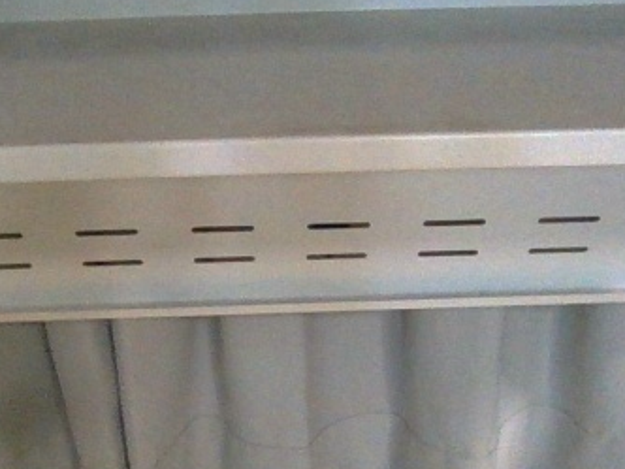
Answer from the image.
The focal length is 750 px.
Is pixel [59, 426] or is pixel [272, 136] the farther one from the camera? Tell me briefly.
I'd go with pixel [59, 426].

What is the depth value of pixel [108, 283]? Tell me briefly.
Maybe 52.8 centimeters.

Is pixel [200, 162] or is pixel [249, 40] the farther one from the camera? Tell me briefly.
Pixel [249, 40] lies farther out.

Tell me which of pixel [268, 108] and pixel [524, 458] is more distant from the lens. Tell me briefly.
Pixel [524, 458] is farther.

